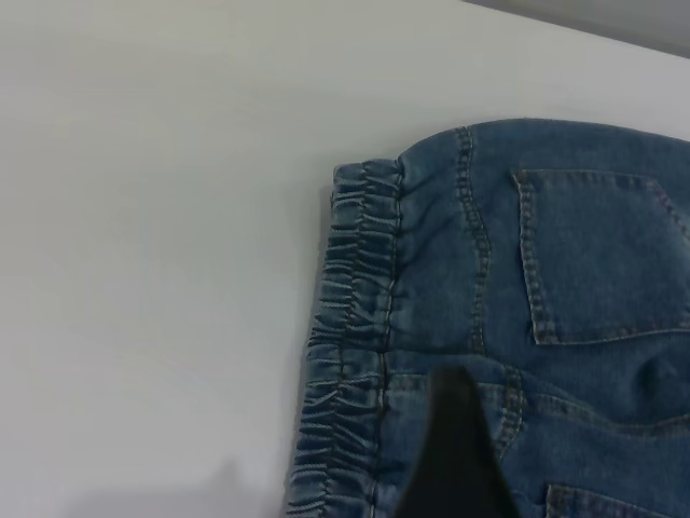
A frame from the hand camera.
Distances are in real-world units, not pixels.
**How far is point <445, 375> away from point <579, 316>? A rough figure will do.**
103mm

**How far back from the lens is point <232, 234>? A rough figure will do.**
388mm

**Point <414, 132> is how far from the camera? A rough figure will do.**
447mm

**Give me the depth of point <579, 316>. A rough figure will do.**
399mm

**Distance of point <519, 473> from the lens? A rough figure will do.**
350mm

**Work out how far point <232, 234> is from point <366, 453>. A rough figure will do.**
148mm

